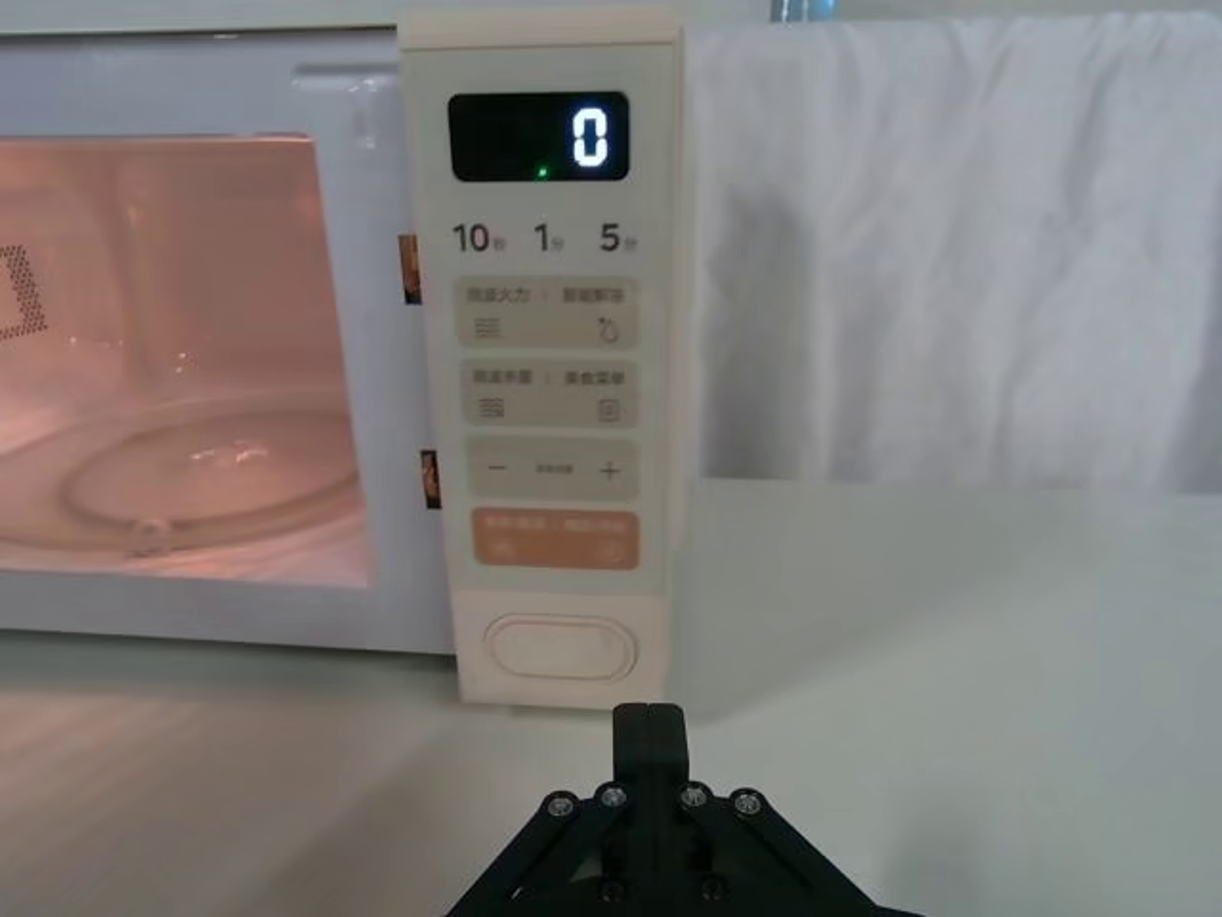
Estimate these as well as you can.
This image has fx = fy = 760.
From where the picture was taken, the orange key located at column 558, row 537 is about 26.6 centimeters away.
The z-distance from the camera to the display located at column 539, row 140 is 21.7 centimeters.
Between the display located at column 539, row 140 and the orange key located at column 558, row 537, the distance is 12.9 centimeters.
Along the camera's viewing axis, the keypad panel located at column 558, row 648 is 28.4 centimeters out.
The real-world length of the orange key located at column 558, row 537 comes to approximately 5.9 centimeters.
